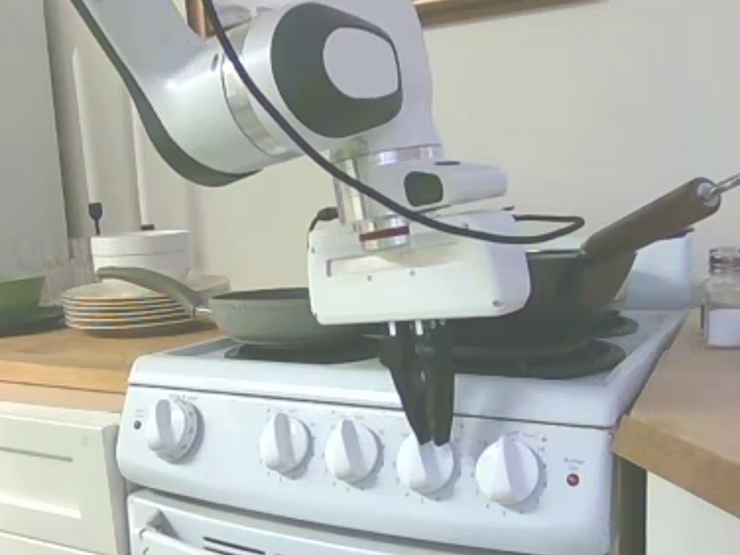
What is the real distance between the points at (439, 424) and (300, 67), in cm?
28.5
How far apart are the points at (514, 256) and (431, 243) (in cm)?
6.1
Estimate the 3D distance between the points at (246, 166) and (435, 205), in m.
0.134
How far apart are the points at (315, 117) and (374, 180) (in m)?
0.086
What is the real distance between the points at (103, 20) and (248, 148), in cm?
12.5
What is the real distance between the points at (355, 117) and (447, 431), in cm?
25.6
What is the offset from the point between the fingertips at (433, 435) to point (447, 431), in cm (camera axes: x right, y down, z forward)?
1.0, -0.4, -0.3
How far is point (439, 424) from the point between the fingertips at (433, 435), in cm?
1.6
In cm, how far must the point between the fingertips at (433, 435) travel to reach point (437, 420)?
2.0
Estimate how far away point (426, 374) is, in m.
0.593
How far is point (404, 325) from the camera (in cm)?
60.0
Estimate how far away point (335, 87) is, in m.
0.478
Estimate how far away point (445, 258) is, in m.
0.553
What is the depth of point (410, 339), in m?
0.598
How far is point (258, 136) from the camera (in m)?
0.505
